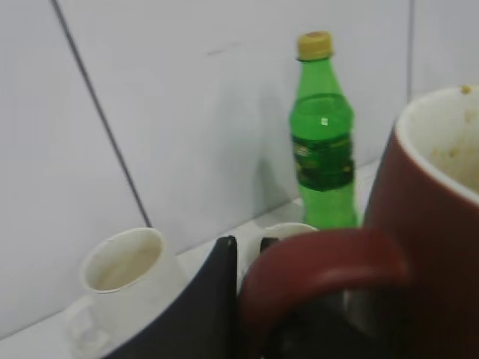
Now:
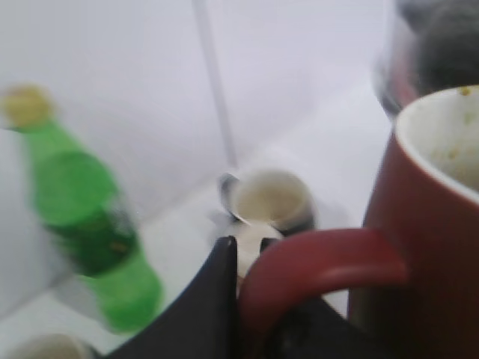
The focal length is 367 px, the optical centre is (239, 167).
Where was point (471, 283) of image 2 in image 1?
on the gripper
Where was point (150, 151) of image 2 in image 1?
hidden
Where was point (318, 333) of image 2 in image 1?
on the gripper
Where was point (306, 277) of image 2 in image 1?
on the gripper
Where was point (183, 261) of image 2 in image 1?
hidden
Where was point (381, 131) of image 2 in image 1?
out of view
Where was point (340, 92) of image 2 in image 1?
out of view
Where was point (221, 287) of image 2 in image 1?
on the gripper
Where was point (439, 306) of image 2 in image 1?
on the gripper
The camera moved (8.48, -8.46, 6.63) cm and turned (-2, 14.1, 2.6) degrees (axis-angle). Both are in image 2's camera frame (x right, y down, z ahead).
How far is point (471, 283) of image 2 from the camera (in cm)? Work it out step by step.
Same point in image 1: it moves with the camera, so can't triangulate
Estimated depth ~ 6.4 cm
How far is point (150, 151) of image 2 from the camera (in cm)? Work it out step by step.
Same point in image 1: hidden, so can't triangulate
Estimated depth ~ 41.5 cm
